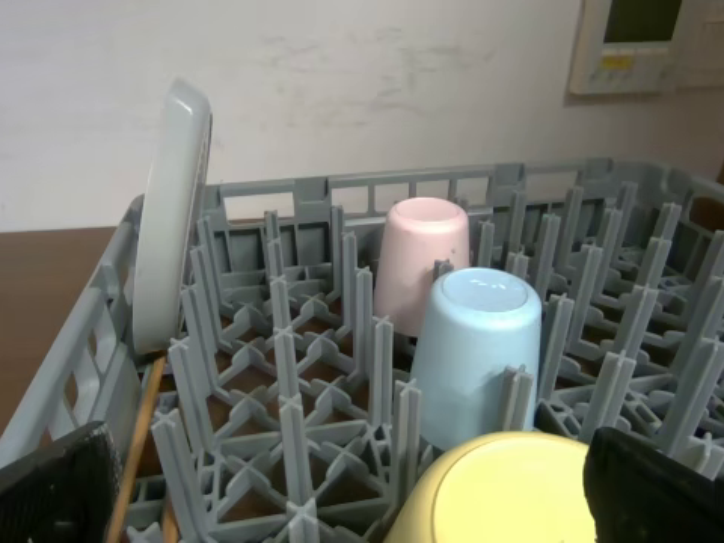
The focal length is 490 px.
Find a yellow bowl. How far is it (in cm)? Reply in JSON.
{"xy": [498, 492], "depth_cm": 17.3}
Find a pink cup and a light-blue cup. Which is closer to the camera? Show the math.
Pink cup: pixel (429, 223), depth ≈ 33.0 cm
Light-blue cup: pixel (481, 317), depth ≈ 23.6 cm
Depths: 23.6 < 33.0
Answer: light-blue cup
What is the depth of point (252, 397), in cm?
31.2
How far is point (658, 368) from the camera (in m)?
0.337
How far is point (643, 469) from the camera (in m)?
0.077
